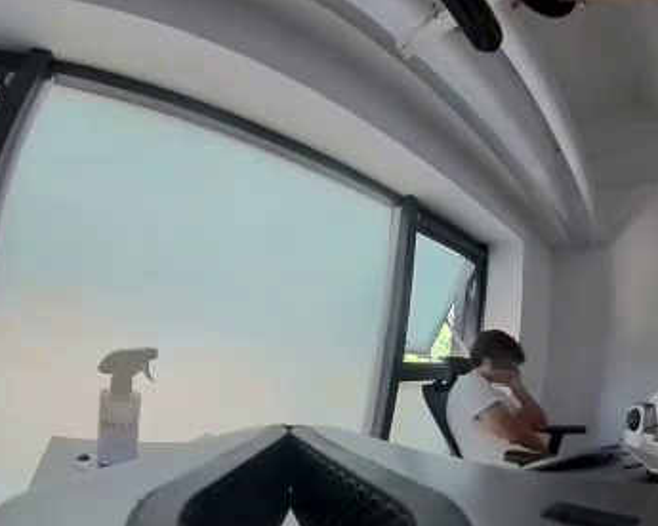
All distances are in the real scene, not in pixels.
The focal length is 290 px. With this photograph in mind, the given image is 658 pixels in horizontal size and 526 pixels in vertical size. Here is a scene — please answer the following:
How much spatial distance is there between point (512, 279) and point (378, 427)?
1265mm

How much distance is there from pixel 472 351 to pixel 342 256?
31.02 inches

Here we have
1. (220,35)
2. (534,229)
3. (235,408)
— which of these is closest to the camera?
(220,35)

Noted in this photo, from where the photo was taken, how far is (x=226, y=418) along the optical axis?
2.959 ft

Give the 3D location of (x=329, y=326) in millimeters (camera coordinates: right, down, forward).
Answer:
(3, 269, 1192)

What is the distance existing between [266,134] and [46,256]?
2.770 feet

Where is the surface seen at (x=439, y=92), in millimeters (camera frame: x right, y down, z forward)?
(429, -649, 1003)

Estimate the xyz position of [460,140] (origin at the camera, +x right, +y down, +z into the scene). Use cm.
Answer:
(61.3, -57.1, 125.4)

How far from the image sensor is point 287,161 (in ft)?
3.701

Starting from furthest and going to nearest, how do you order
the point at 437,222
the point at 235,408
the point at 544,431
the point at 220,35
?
the point at 437,222 → the point at 544,431 → the point at 235,408 → the point at 220,35

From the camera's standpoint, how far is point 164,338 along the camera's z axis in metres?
0.810

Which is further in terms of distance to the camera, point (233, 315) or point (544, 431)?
point (544, 431)

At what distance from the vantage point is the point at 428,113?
1128 millimetres

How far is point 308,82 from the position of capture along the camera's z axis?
2.598ft

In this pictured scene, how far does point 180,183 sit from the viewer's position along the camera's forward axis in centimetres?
87.7

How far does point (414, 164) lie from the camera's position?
1.134 meters

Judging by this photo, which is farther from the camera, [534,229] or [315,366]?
[534,229]

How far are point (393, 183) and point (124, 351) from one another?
1256mm

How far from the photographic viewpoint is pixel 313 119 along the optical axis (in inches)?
36.81

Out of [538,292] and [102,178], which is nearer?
[102,178]

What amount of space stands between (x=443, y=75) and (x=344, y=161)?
0.498 metres

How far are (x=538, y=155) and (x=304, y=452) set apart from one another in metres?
1.606

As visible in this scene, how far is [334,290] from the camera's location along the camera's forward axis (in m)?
1.220
